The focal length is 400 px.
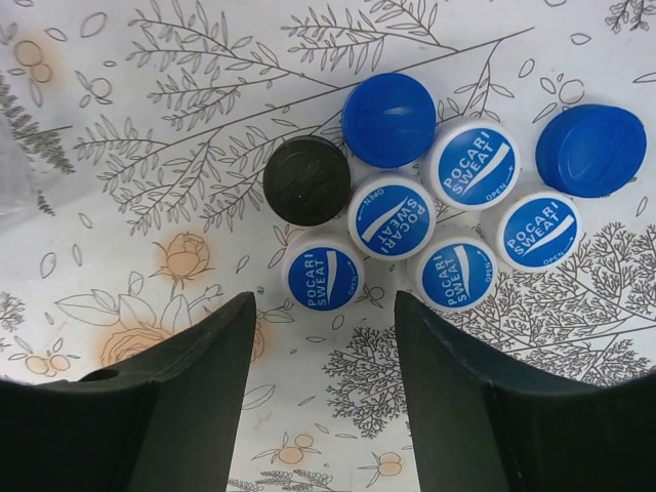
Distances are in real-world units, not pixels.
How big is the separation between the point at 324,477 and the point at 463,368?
145mm

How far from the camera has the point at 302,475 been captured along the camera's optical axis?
0.193 meters

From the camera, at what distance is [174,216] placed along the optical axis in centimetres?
15.0

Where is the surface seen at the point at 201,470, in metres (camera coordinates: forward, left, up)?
(0.087, 0.028, -0.048)

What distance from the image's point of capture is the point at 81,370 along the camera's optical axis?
174 mm

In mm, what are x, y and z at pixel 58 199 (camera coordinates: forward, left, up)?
(148, 100, 19)

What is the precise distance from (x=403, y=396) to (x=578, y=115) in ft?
0.416

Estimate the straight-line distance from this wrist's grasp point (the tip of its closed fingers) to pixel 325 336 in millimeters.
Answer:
24

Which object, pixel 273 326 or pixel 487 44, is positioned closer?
pixel 487 44

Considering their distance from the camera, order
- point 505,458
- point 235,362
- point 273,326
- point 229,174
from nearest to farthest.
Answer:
point 505,458
point 235,362
point 229,174
point 273,326

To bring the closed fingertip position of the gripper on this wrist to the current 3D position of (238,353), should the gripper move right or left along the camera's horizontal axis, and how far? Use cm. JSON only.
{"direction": "left", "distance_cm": 2.5}

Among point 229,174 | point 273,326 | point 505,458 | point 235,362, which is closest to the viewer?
point 505,458

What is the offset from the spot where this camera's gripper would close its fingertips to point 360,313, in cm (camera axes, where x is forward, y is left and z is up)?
(1.3, -1.4, -0.6)

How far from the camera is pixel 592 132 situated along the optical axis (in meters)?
0.126

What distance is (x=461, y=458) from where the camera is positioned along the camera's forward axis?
76 mm

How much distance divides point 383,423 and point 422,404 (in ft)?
0.279

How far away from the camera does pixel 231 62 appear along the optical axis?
0.432ft

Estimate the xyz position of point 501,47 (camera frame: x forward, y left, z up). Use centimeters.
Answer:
(12.9, -5.6, 6.6)

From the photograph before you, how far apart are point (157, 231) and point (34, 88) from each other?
6.1 centimetres

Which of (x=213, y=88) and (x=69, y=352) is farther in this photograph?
(x=69, y=352)

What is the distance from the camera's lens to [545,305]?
161mm

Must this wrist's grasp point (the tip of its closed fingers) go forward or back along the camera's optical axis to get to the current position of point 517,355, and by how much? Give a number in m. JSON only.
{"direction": "forward", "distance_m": 0.019}

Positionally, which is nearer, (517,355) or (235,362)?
(235,362)

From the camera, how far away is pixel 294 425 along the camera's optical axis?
7.19 inches

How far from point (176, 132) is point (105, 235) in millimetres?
50

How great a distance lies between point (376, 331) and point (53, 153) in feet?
0.453

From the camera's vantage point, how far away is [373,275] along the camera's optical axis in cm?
15.7
